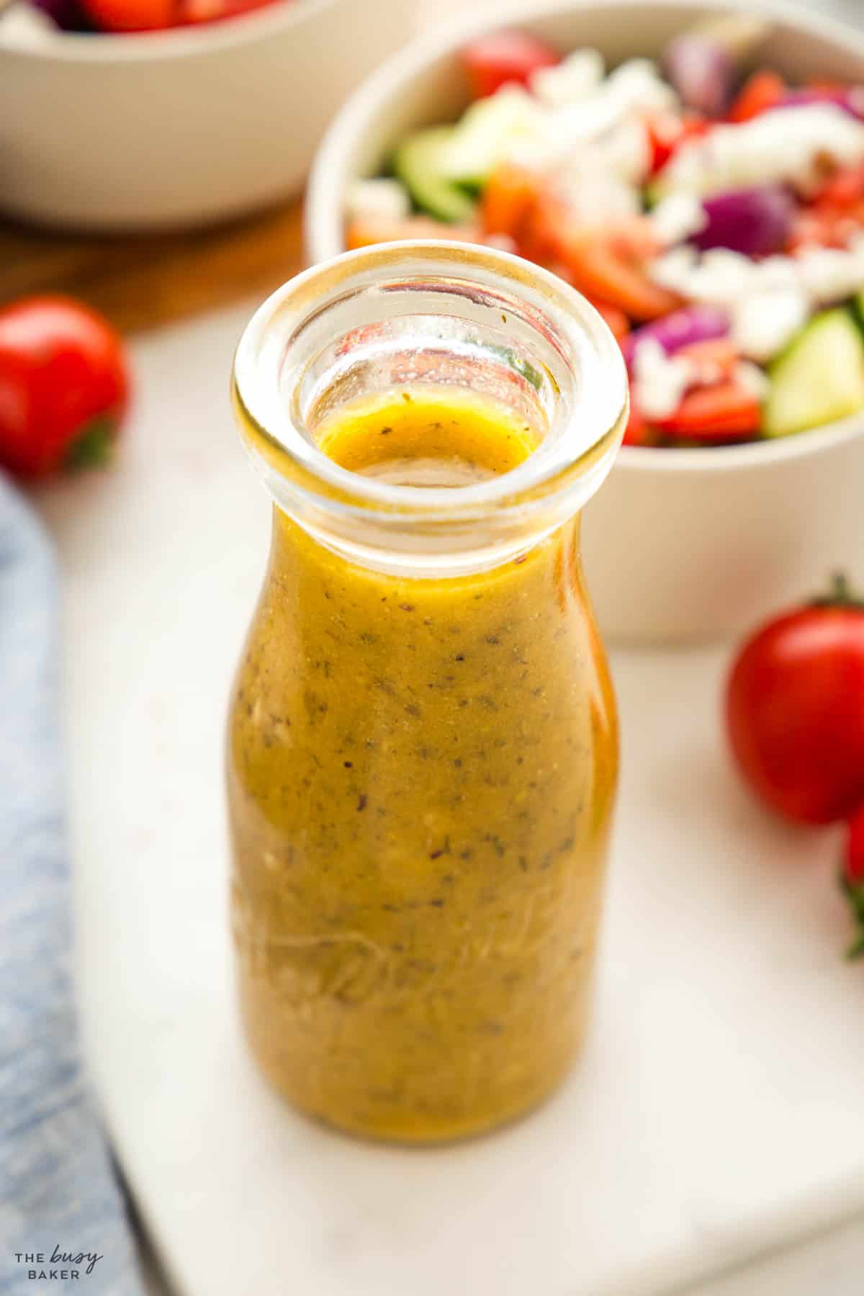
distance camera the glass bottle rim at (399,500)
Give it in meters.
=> 0.387 m.
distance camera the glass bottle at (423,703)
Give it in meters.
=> 0.422 m.
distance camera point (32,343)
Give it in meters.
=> 0.631 m.
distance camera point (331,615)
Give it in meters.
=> 0.418 m.
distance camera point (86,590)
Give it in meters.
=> 0.610 m.
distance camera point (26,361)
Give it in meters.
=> 0.629 m.
